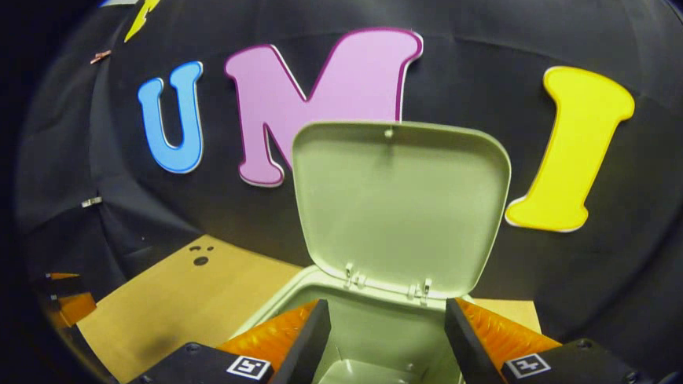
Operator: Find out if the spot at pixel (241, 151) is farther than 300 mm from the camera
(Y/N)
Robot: Y
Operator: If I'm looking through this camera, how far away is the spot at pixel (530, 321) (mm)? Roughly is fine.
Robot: 397
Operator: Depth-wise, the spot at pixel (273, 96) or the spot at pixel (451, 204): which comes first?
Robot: spot at pixel (451, 204)
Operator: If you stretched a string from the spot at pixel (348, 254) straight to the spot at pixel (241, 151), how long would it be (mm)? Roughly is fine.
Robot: 343
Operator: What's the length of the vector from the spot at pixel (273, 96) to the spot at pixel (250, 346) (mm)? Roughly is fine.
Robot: 399
